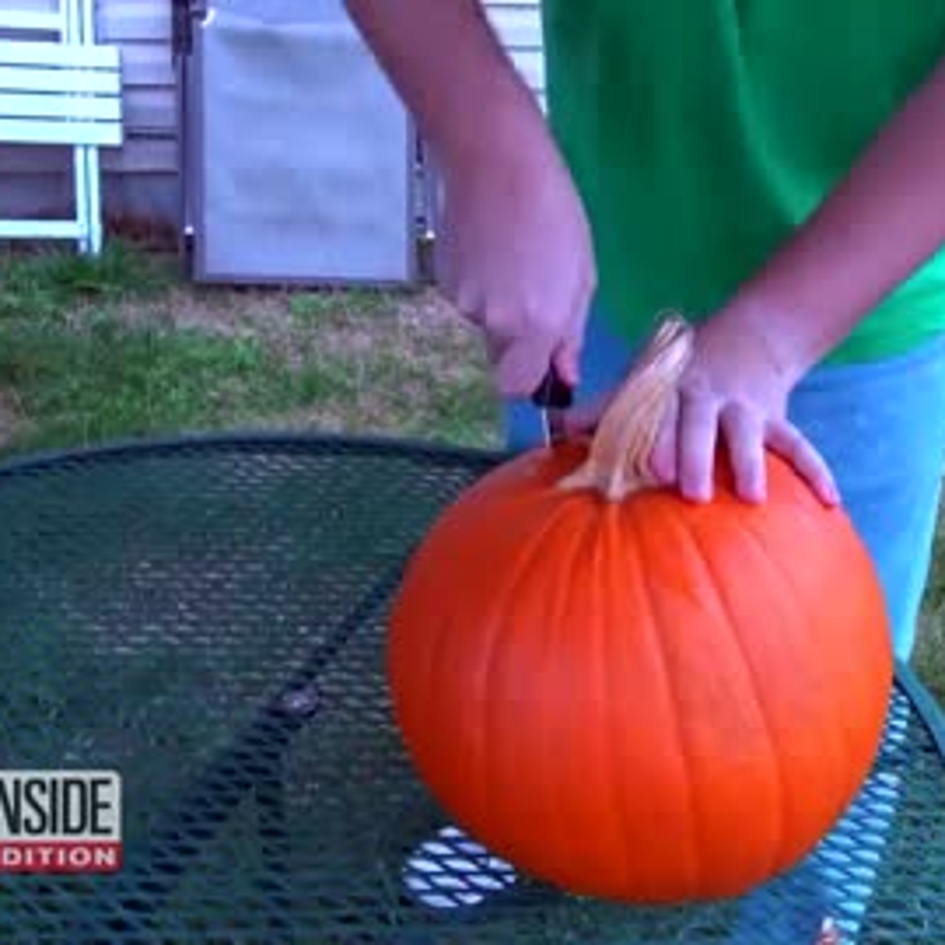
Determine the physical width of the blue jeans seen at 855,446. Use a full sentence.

Measured across, the blue jeans seen at 855,446 comes to 0.31 meters.

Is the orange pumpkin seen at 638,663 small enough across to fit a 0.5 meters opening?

yes

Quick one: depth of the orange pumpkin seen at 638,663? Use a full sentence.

The orange pumpkin seen at 638,663 appears at a camera distance of 1.69 meters.

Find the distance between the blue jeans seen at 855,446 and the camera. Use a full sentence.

From the look of it, the blue jeans seen at 855,446 are 2.13 meters from the camera.

